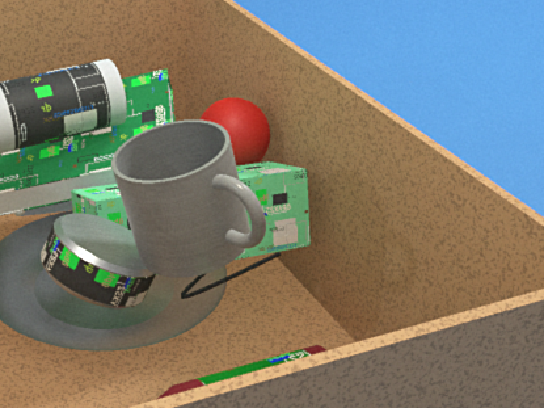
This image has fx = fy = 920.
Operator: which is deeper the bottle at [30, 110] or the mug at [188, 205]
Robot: bottle
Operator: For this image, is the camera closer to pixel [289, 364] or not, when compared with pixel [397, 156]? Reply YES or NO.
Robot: YES.
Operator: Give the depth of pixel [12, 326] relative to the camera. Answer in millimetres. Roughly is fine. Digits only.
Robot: 771
